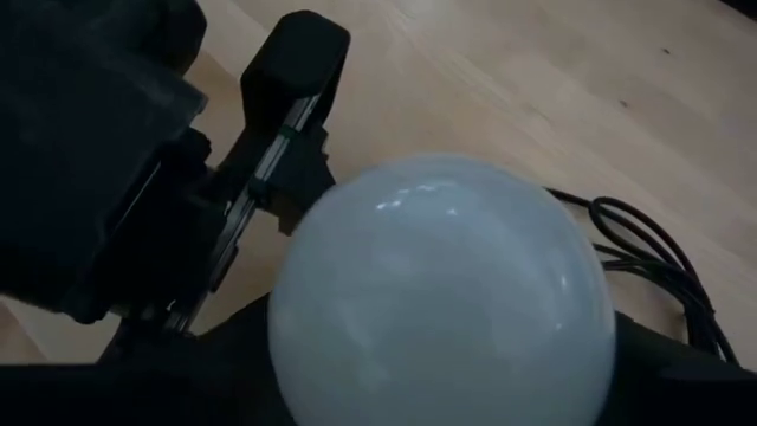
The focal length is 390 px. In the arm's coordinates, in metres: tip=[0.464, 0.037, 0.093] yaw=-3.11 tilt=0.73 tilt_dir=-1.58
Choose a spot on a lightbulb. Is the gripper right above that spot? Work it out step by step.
Lightbulb: pixel (440, 297)
Spot straight below the gripper: (417, 281)
Error right in the picture ≈ -0.002 m
Error up in the picture ≈ -0.012 m
Picture right, in the arm's axes = (cos(yaw), sin(yaw)) = (cos(-3.11), sin(-3.11)) = (-1.000, -0.032)
Picture up, in the arm's axes = (-sin(yaw), cos(yaw)) = (0.032, -1.000)
Move = error right × picture right + error up × picture up = -0.002 × (-1.000, -0.032) + (-0.012) × (0.032, -1.000) = (0.002, 0.012) m
Target = tip + move = (0.464, 0.037) + (0.002, 0.012) = (0.466, 0.049) m
Length of the move = √(0.002² + 0.012²) = 0.012 m
Lined up (within 0.02 m)? 0.012 < 0.02, so yes
